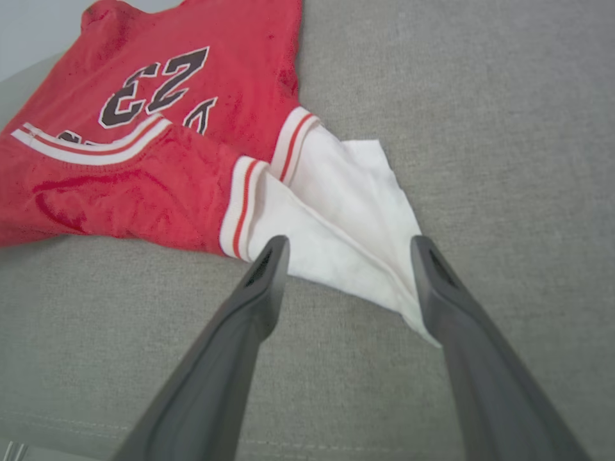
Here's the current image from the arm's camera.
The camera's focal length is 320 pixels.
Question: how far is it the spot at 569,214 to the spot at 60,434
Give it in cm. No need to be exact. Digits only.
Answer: 31

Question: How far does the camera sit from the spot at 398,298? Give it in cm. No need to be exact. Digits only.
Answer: 14

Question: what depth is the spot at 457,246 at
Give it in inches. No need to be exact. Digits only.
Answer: 6

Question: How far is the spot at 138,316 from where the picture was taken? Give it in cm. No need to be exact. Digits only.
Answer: 20

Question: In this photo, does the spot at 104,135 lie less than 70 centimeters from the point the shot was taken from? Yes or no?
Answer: yes

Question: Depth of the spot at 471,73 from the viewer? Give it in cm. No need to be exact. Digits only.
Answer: 18

